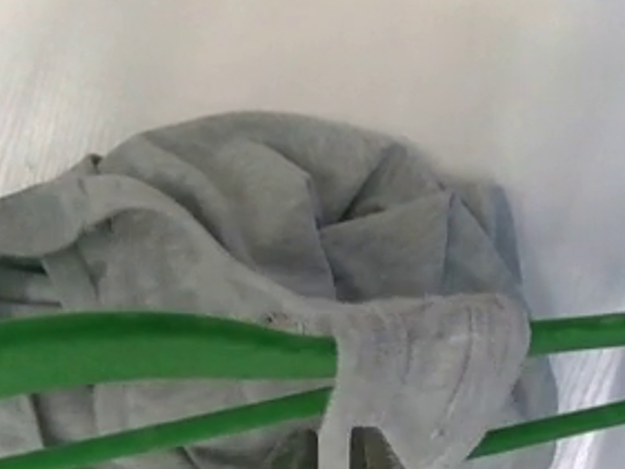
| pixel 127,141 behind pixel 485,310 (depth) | 20 centimeters |
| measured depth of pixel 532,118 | 38 centimeters |
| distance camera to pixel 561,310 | 38 centimeters |
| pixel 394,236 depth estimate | 34 centimeters |
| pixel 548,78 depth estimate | 38 centimeters |
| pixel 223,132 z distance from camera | 39 centimeters |
